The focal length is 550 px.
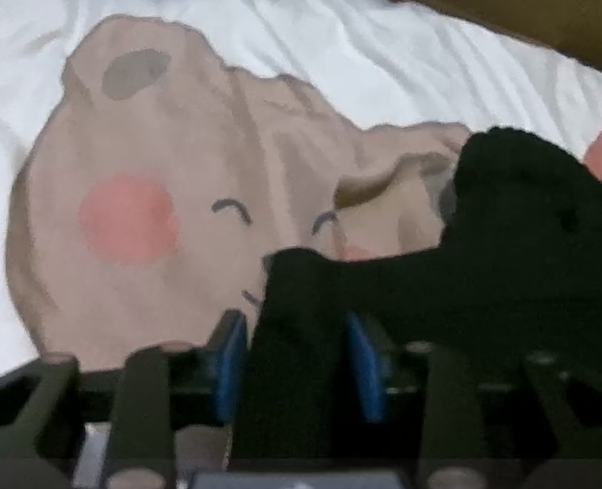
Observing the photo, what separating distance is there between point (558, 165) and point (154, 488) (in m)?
0.195

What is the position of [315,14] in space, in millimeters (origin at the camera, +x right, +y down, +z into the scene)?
(8, -126, 280)

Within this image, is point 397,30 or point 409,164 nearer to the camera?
point 409,164

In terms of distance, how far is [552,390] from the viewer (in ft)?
0.264

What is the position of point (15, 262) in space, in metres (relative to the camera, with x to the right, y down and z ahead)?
(-0.096, 0.008, 0.166)

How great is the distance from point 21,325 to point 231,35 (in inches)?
6.54

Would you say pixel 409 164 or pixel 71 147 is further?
pixel 409 164

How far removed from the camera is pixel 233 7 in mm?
255

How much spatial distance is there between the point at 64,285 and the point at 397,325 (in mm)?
107

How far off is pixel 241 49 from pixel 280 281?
136mm

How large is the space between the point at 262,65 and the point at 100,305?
0.137 metres

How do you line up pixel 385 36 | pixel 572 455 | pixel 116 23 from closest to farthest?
pixel 572 455 < pixel 116 23 < pixel 385 36

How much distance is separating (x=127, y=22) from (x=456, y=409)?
227 millimetres

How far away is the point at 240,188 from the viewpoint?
0.671ft

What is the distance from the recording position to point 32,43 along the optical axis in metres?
0.216

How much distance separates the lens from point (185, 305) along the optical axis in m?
0.175

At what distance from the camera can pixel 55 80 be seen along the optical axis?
208 mm

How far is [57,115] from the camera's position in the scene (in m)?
0.200

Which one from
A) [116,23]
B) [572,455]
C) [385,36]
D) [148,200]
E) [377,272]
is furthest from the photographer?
[385,36]

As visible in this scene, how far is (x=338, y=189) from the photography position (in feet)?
0.708

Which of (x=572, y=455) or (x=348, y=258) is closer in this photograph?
(x=572, y=455)

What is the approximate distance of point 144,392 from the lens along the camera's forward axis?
0.273ft

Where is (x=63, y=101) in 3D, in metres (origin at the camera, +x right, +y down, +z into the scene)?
(-0.098, -0.057, 0.203)
